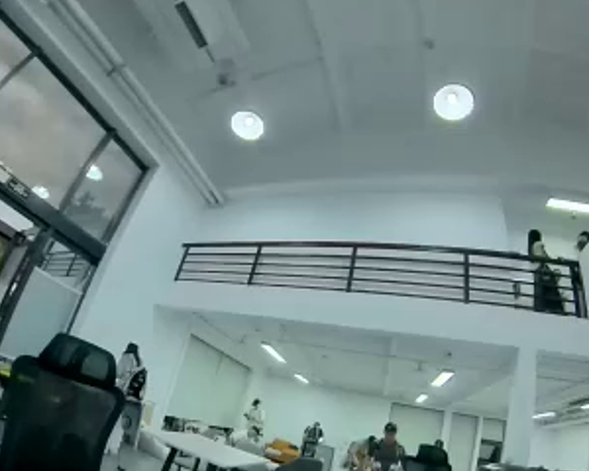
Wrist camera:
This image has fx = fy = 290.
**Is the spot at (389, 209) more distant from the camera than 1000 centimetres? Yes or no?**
No

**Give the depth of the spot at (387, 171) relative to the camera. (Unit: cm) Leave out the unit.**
506.6

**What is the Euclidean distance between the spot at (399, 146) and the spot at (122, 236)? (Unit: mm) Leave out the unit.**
4801

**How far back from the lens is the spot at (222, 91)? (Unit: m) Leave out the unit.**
5.146

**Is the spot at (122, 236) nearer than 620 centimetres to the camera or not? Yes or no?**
Yes

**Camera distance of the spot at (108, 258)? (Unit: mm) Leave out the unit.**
3895

